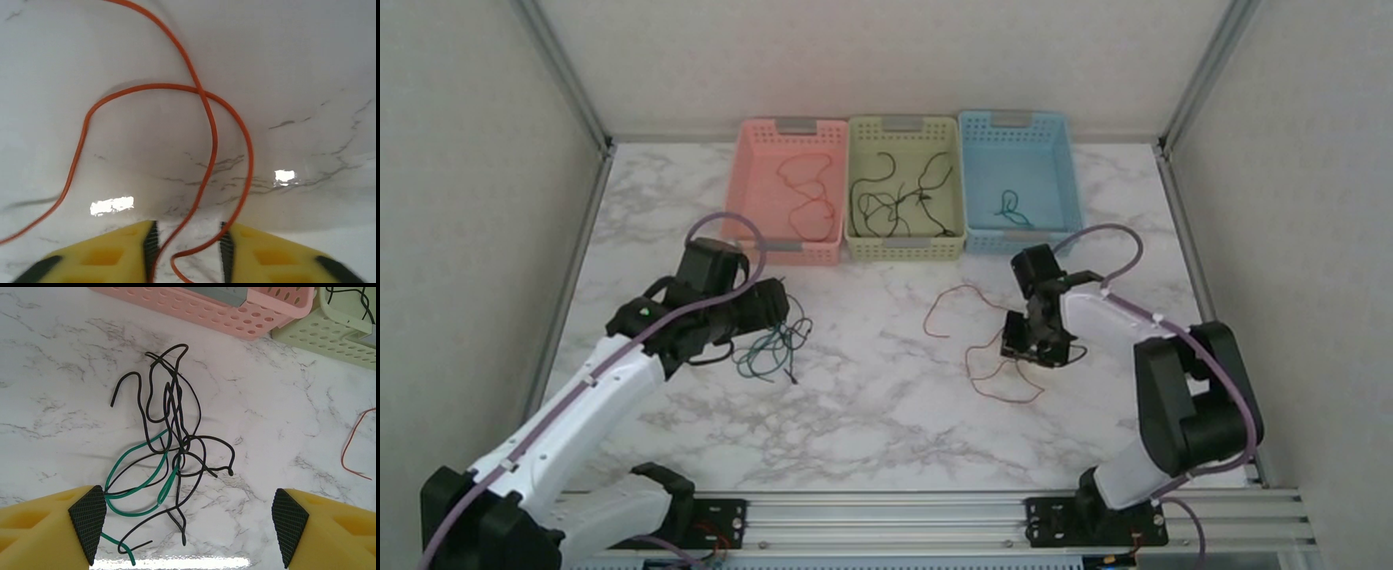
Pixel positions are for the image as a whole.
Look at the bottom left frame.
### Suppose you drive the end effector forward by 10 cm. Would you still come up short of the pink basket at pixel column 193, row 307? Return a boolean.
True

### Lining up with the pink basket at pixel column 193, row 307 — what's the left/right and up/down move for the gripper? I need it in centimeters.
0.2 cm to the right / 6.6 cm up.

